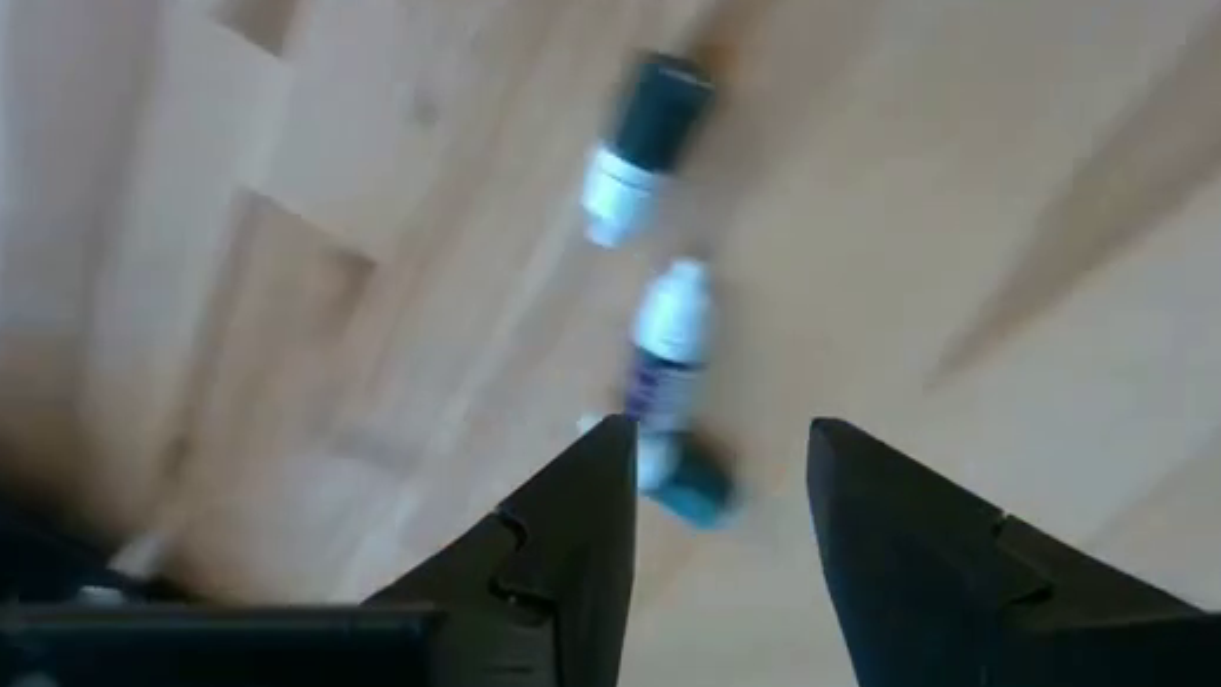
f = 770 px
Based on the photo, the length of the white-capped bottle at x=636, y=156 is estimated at 5 cm.
